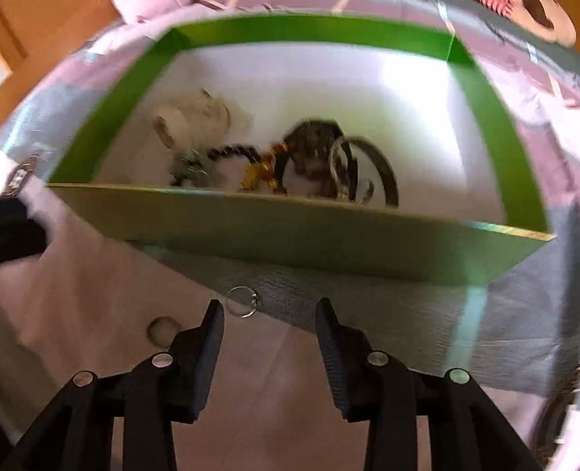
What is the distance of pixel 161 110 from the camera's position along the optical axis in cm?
18.1

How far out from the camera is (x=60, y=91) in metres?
0.283

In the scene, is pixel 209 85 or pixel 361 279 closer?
pixel 361 279

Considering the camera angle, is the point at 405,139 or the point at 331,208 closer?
the point at 331,208

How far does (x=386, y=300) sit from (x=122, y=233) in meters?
0.173

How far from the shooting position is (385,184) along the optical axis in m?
0.176

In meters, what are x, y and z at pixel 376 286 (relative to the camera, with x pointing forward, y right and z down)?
(0.154, 0.050, 0.029)

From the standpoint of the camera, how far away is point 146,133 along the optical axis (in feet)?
0.694

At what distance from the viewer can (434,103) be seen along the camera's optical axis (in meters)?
0.222

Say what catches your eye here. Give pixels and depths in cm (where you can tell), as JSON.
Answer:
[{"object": "small silver ring", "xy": [243, 301]}, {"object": "green-walled box", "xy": [312, 31], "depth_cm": 20.2}]

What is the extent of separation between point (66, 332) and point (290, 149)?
209 mm

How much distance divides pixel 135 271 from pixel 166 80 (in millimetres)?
184

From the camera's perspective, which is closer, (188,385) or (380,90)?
(188,385)

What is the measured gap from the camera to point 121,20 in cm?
41.4

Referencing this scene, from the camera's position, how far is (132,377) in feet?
0.208

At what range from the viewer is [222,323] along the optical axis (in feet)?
0.364

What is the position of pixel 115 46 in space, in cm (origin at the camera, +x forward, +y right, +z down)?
(31.8, -28.3, -31.8)

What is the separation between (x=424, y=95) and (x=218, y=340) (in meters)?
0.268
